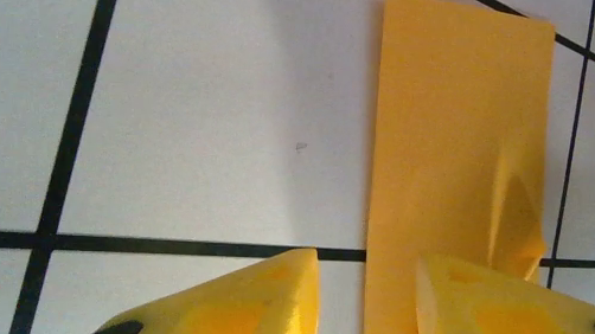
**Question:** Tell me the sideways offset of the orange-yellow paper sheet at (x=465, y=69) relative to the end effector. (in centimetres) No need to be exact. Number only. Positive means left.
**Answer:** -4

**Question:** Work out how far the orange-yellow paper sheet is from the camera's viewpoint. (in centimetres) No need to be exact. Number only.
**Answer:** 18

